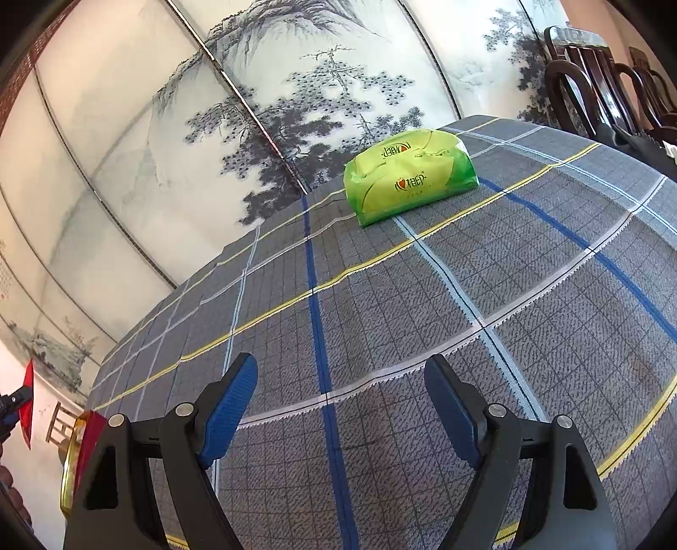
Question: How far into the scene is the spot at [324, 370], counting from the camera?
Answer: Somewhere near 16.9 centimetres.

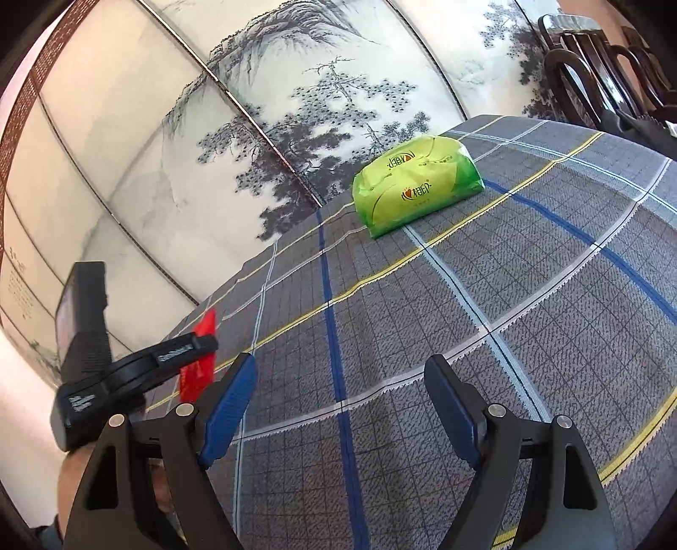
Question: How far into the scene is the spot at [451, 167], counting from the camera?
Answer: Somewhere near 21.4 centimetres.

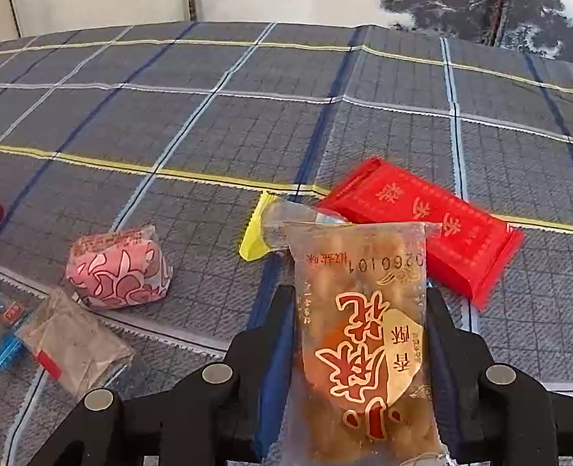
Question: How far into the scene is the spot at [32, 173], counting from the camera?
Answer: Somewhere near 28.2 centimetres.

